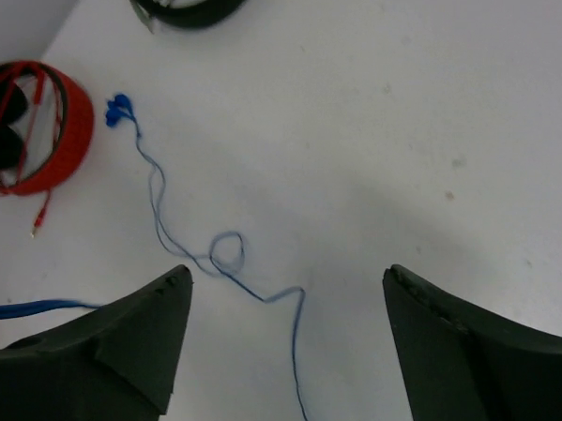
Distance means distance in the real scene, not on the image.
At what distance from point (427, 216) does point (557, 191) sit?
0.287 feet

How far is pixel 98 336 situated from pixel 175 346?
0.174ft

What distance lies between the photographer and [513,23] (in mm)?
284

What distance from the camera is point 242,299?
0.329 meters

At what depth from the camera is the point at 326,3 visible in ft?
1.180

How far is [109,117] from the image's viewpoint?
0.442 metres

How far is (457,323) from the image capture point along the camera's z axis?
8.5 cm

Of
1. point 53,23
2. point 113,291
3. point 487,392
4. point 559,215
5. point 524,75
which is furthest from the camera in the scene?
point 53,23

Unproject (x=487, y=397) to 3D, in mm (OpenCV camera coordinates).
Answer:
(41, 37, 71)

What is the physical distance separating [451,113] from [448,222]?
88mm

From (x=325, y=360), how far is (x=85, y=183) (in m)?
0.346

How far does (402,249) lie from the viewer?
282 millimetres

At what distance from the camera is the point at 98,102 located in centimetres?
46.8

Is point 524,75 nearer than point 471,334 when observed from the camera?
No

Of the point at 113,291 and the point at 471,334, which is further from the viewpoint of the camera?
the point at 113,291

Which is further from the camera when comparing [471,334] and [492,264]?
[492,264]

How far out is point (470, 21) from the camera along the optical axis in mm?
299

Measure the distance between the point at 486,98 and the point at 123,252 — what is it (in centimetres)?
37.3

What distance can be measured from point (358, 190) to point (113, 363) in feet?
0.824

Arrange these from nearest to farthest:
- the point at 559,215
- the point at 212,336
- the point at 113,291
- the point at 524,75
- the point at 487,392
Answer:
the point at 487,392
the point at 559,215
the point at 524,75
the point at 212,336
the point at 113,291

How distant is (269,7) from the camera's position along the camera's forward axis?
388 millimetres

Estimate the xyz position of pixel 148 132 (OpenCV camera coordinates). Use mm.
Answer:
(-149, -88, 421)

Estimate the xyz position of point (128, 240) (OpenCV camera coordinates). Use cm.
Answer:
(-16.4, 3.2, 39.9)
